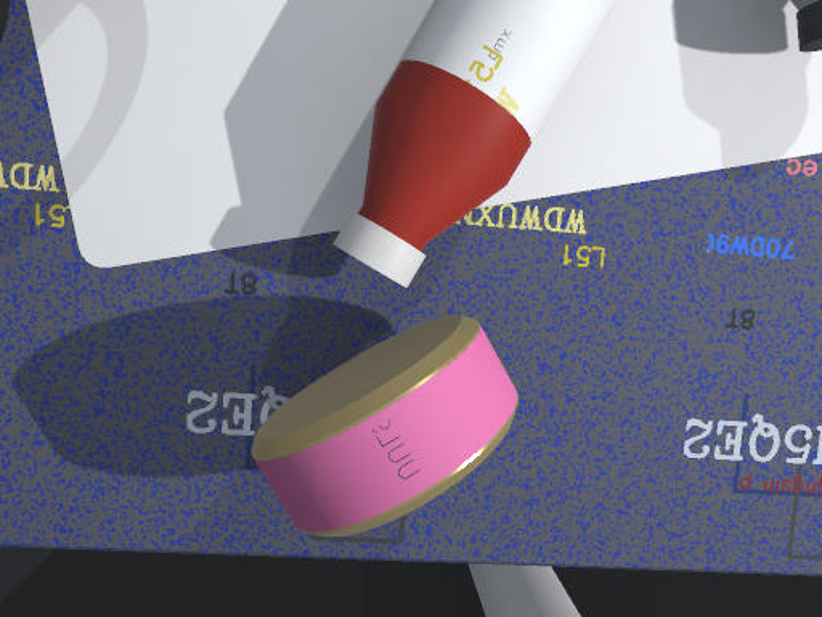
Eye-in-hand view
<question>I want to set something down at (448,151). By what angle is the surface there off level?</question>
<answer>24°</answer>
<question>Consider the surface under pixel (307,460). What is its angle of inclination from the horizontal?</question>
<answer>30°</answer>
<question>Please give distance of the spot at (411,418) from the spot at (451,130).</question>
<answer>88 mm</answer>
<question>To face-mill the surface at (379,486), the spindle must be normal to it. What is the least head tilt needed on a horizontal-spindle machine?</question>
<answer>82°</answer>
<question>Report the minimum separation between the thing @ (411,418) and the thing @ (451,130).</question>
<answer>15 mm</answer>
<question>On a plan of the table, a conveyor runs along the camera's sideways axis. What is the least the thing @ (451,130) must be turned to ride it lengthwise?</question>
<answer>59°</answer>
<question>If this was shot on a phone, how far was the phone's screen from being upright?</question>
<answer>83°</answer>
